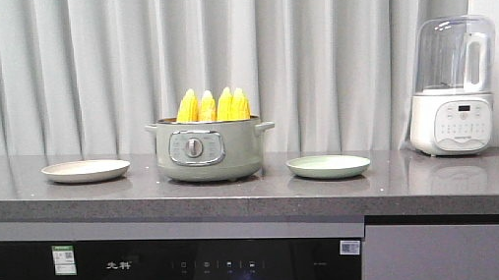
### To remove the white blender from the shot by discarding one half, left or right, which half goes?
right

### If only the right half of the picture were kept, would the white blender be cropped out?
no

